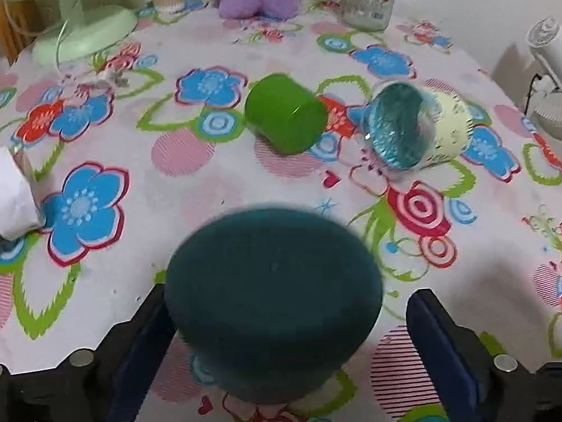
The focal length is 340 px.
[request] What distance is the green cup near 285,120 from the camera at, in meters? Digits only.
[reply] 0.241
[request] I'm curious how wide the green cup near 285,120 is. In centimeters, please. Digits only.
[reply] 6.7
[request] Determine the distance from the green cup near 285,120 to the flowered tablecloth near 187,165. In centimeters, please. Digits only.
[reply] 8.4
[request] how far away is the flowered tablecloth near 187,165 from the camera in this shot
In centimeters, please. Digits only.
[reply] 25.9
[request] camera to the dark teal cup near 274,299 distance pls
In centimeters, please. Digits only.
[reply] 8.5
